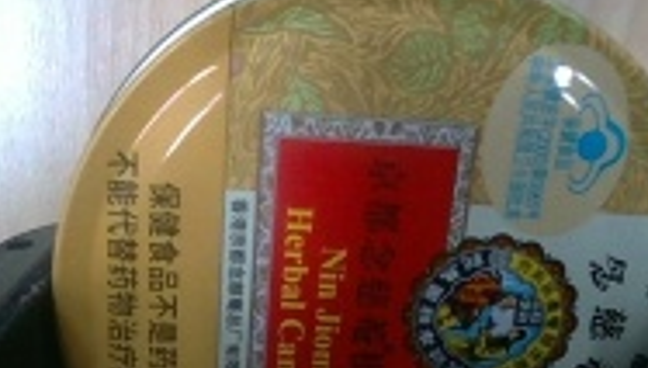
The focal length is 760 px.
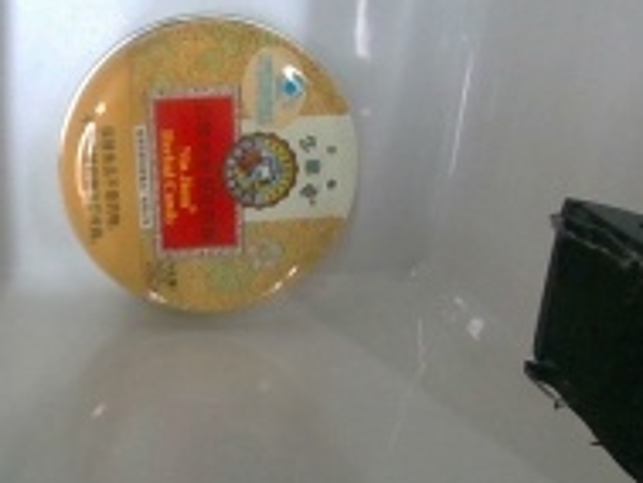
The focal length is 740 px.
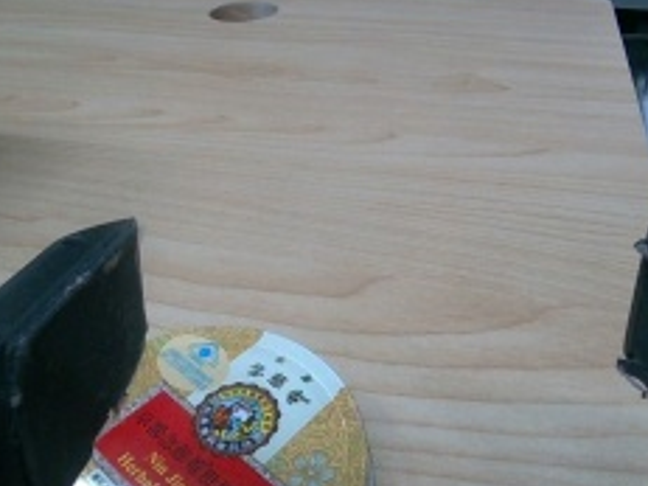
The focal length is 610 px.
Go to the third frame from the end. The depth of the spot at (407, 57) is 68 mm.
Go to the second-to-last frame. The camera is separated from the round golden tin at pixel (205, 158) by 169 mm.
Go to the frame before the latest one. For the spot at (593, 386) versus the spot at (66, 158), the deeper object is the spot at (66, 158).
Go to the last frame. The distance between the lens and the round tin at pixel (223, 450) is 125 mm.
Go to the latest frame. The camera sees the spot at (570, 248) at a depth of 206 mm.
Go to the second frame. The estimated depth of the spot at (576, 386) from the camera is 99 mm.
